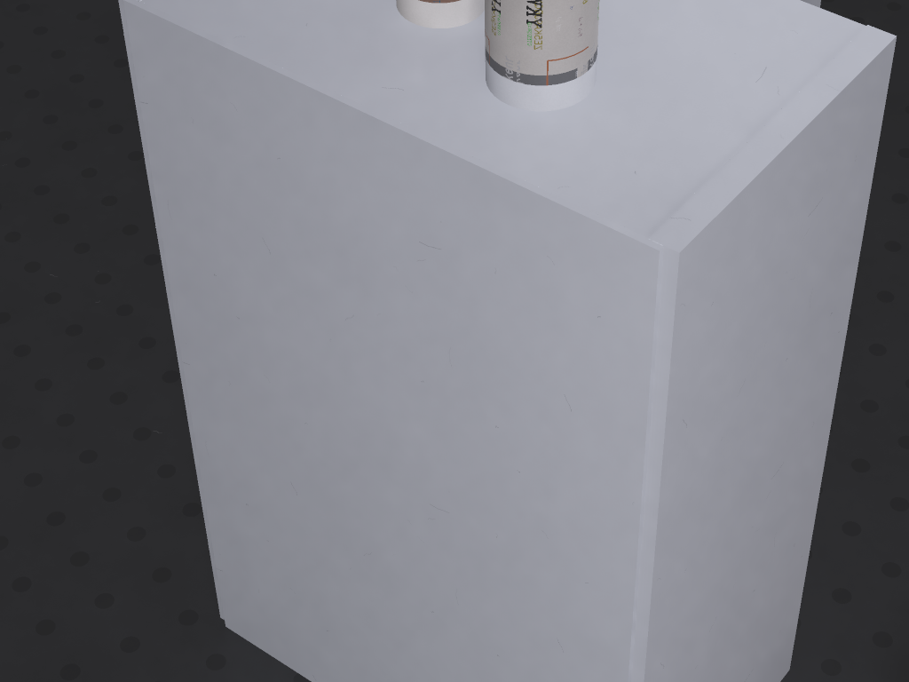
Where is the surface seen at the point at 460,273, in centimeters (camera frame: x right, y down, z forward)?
(0.3, -3.3, 94.7)

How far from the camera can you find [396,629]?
119.9cm

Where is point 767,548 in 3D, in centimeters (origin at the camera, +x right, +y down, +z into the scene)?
(18.3, 12.1, 115.0)

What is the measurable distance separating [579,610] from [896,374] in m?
0.543

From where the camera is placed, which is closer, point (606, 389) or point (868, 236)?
point (606, 389)

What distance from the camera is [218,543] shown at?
1283 millimetres

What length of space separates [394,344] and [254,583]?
12.79 inches

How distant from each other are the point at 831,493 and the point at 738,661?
26.0 cm

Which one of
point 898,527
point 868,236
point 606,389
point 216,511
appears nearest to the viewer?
point 606,389

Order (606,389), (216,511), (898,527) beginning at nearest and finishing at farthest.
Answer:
(606,389)
(216,511)
(898,527)

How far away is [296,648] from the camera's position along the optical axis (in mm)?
1302

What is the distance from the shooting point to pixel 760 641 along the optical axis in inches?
48.24

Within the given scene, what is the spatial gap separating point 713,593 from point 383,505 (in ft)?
0.632

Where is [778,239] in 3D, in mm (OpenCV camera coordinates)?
(155, -49, 941)

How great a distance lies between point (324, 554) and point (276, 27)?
0.366 meters

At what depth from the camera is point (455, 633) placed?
115.6 centimetres

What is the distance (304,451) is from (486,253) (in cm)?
26.2

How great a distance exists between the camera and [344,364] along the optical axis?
106.0 centimetres

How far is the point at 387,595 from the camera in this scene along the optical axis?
3.875 feet

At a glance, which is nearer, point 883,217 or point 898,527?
point 898,527

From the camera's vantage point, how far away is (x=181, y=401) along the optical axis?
4.937 ft

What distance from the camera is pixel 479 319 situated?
3.147ft

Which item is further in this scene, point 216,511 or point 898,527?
point 898,527
